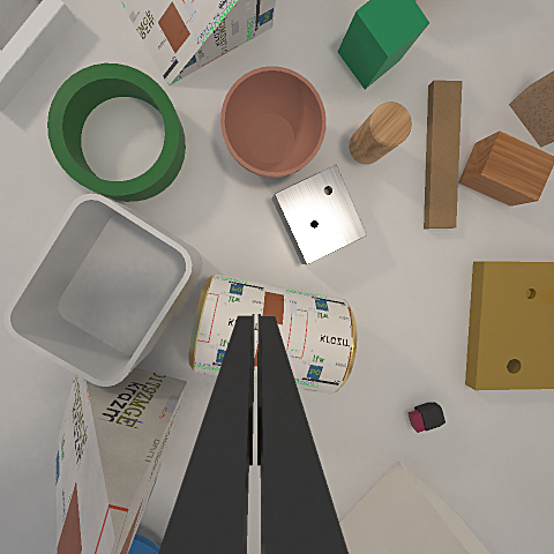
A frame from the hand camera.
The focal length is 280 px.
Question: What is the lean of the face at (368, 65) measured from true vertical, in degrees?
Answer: 0

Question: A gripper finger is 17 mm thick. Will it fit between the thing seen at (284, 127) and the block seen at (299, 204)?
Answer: No

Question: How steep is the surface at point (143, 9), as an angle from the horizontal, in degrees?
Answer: 31

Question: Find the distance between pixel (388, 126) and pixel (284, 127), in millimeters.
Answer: 83

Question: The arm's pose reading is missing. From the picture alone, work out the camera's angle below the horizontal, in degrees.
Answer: 82

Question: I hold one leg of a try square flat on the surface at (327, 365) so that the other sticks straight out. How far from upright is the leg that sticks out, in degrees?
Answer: 8

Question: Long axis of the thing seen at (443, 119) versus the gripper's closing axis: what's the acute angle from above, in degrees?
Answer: 89

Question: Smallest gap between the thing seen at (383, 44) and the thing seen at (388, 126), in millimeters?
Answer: 32

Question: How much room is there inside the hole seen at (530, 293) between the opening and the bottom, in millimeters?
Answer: 5

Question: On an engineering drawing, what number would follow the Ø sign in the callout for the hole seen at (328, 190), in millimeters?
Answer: 7

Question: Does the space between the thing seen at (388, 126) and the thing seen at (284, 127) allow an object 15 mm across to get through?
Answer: Yes

